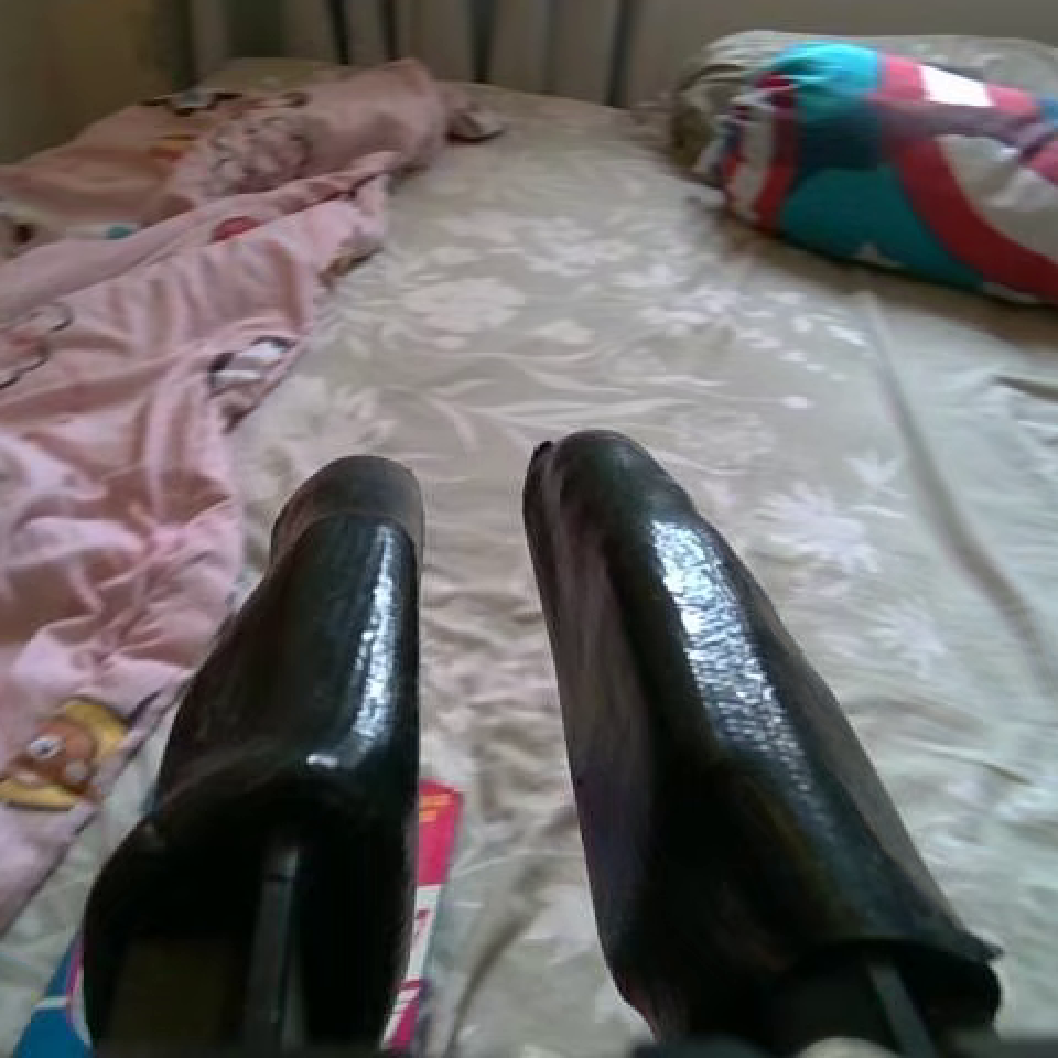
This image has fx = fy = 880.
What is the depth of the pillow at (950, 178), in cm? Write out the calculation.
Real size ≈ 20.5 cm
Endpoints: (925, 277), (975, 81)
Size in the image = √((975 − 925)² + (277 − 81)²) = 202 px
Depth = focal length × real size ÷ size in the image = 880 × 20.5 ÷ 202 = 89.3 cm
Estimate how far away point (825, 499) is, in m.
0.668
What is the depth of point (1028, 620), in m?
0.582
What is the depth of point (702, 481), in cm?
67.2
